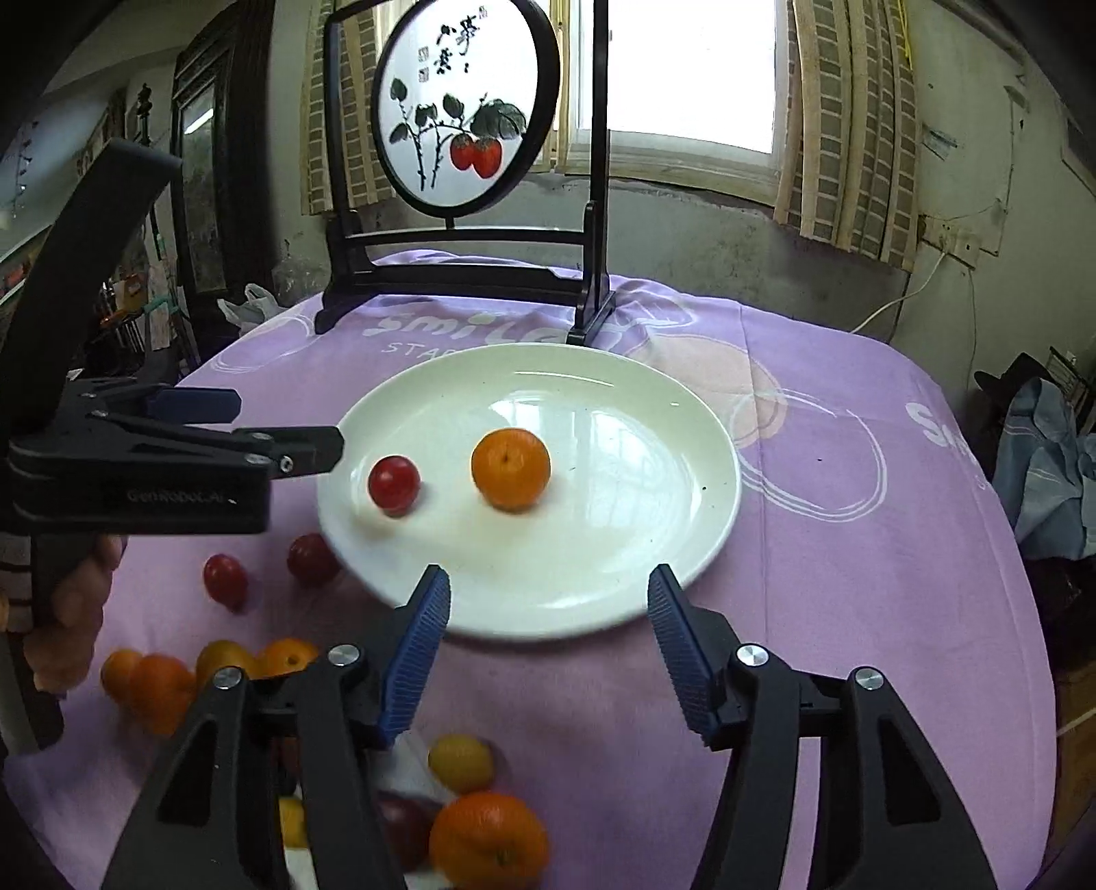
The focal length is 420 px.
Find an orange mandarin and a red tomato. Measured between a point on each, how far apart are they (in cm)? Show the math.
Orange mandarin: at (511, 467), depth ≈ 22.7 cm
Red tomato: at (392, 483), depth ≈ 22.2 cm
Offset across the image ≈ 6.7 cm
Depth offset = 22.7 - 22.2 = 0.5 cm
Straight-line distance = √(offset across the image² + depth offset²) = √(6.7² + 0.5²) = 6.7 cm
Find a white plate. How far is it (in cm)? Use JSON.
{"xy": [658, 439], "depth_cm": 28.6}
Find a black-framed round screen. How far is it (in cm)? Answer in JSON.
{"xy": [466, 117], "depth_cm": 30.9}
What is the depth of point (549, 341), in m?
0.410
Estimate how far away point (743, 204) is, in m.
0.760
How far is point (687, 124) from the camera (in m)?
0.729
